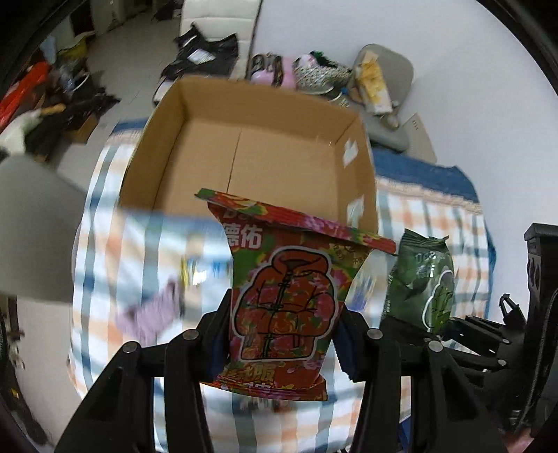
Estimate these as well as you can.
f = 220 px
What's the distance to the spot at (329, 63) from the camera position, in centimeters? 85.5 centimeters.
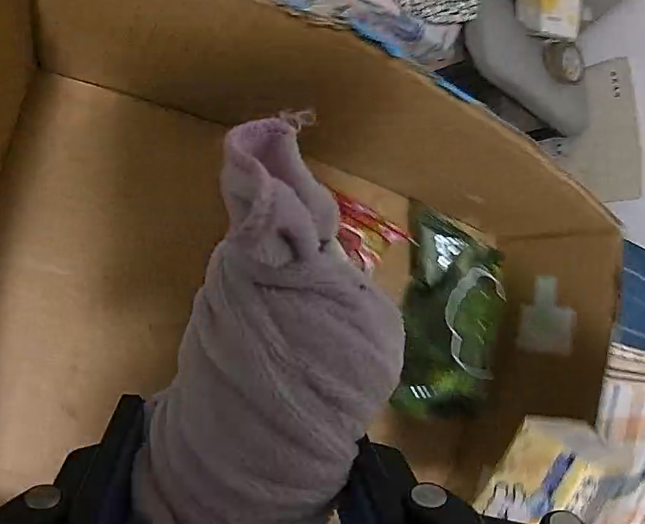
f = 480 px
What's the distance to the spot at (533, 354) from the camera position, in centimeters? 29.9 centimeters.
